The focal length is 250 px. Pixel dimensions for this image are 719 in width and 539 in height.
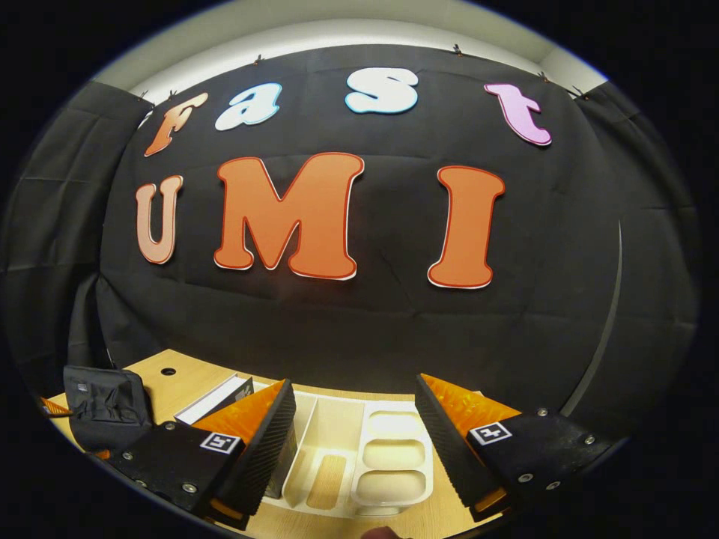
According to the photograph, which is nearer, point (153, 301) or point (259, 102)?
point (259, 102)

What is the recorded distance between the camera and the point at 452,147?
45.9 centimetres

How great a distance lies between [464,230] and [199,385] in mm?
830

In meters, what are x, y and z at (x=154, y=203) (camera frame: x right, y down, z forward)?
(-0.639, -0.247, 0.520)

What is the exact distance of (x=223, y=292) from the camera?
56.3 cm

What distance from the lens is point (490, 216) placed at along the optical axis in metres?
0.47

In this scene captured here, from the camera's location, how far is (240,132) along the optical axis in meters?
0.49

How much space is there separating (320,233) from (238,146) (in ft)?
1.20

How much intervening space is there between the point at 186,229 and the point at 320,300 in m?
0.44

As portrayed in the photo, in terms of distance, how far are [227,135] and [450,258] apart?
0.69 m

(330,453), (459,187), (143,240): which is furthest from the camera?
(143,240)

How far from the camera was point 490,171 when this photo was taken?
18.09 inches

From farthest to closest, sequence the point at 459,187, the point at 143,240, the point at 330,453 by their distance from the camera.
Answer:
the point at 143,240 > the point at 459,187 > the point at 330,453

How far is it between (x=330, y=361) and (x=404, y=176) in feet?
1.77

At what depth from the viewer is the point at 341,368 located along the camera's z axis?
1.924ft

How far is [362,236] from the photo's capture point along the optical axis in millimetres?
501

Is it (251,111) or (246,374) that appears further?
(246,374)

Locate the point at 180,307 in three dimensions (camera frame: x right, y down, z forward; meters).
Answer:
(-0.557, 0.131, 0.586)

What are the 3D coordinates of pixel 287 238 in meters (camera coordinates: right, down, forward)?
(-0.158, -0.079, 0.511)

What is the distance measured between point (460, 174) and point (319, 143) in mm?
330

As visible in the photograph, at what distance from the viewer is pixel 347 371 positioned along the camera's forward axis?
1.928 feet

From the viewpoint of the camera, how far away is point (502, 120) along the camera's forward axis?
17.25 inches
